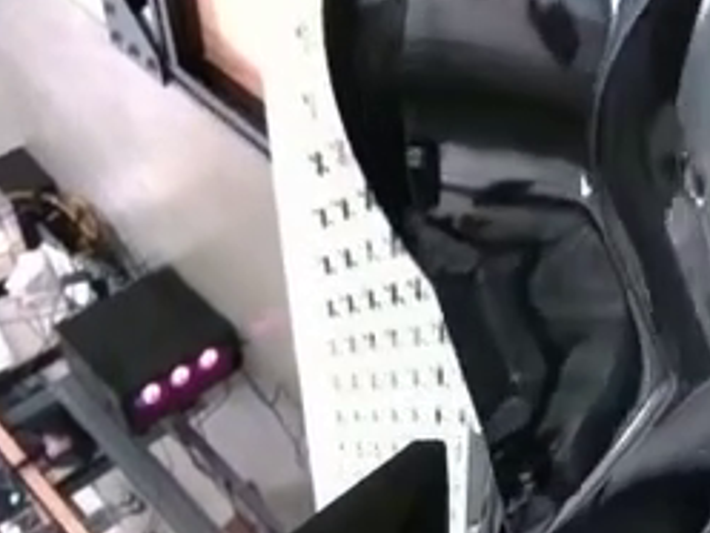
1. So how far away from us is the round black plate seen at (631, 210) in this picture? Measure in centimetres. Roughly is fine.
9 cm from the camera.
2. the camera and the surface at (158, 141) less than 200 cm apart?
No.
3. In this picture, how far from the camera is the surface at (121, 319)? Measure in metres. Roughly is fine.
The camera is 3.64 m from the surface at (121, 319).
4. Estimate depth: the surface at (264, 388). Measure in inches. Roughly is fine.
Estimated at 139 in.
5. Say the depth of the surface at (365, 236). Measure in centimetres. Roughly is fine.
Maybe 22 cm.
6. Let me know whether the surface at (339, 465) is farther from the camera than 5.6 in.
Yes.
